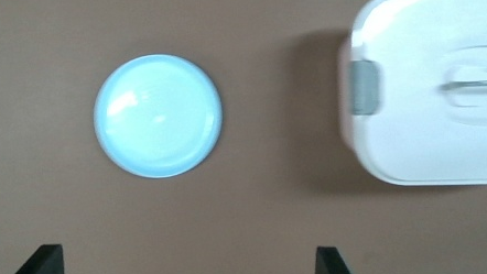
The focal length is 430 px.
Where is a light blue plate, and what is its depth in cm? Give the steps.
Position in the image: (158, 114)
Edge pixels: (94, 116), (220, 116)
Apparent span = 220 - 94 = 126 px
Real span ≈ 19.2 cm
Distance from the camera = focal length · real span / apparent span = 430 · 19.2 / 126 = 65.5 cm
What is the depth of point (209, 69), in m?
0.66
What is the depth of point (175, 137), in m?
0.66
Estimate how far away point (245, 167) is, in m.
0.67
